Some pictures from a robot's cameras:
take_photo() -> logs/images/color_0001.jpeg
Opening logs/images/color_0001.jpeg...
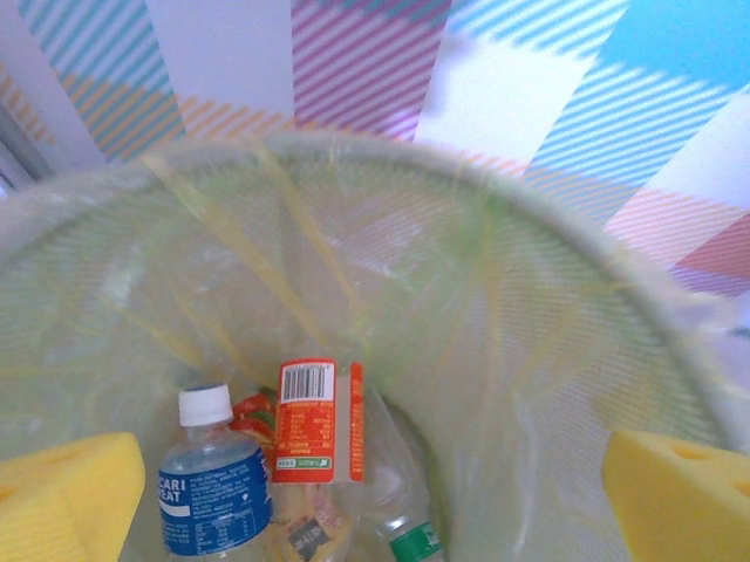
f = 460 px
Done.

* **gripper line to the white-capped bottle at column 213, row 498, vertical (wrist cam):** 14.9 centimeters down.
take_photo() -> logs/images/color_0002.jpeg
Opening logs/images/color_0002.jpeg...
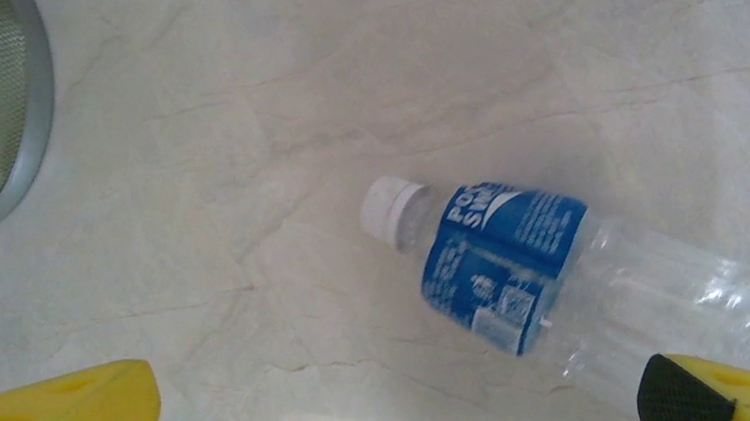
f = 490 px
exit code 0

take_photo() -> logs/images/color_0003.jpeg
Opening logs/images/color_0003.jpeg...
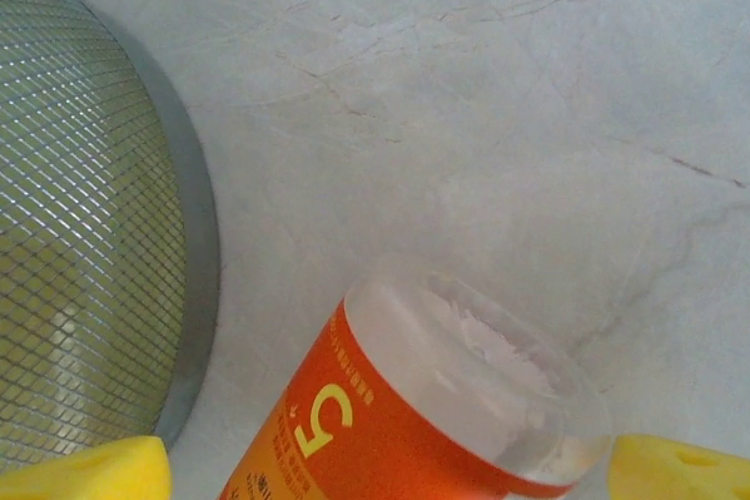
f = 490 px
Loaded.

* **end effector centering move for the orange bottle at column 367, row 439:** 0.4 centimeters left and 1.0 centimeters up.
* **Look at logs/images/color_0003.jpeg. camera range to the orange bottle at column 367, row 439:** 8.4 centimeters.
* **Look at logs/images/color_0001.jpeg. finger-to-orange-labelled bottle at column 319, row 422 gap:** 19.8 centimeters.
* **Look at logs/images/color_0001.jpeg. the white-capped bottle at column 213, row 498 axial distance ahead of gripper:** 10.9 centimeters.
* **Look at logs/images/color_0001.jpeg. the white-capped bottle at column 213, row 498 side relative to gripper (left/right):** Left.
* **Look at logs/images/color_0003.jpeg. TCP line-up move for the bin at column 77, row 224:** 6.9 centimeters left and 3.5 centimeters up.
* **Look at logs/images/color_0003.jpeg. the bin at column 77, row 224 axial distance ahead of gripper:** 3.5 centimeters.
